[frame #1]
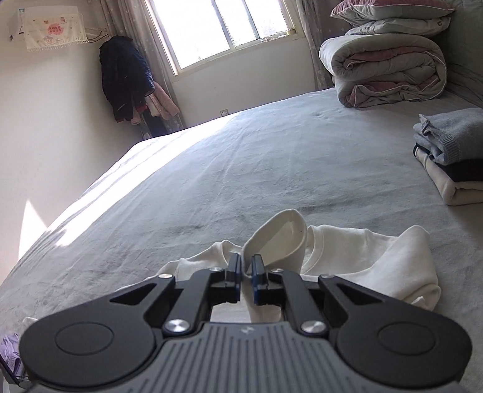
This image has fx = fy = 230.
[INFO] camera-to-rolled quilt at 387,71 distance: 0.64 metres
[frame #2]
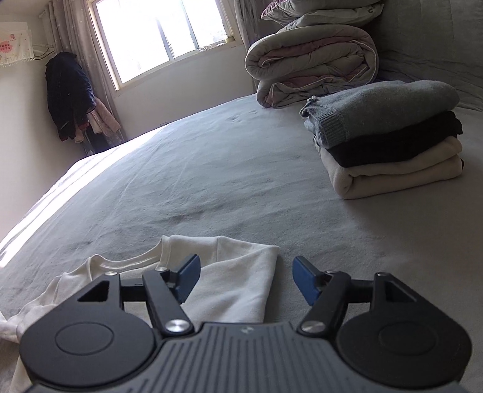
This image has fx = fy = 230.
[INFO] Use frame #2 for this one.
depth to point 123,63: 2.07 metres
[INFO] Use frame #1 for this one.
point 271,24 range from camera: 1.96 metres
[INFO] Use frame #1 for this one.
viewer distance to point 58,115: 1.50 metres
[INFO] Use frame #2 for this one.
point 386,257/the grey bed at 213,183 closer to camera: Point 386,257
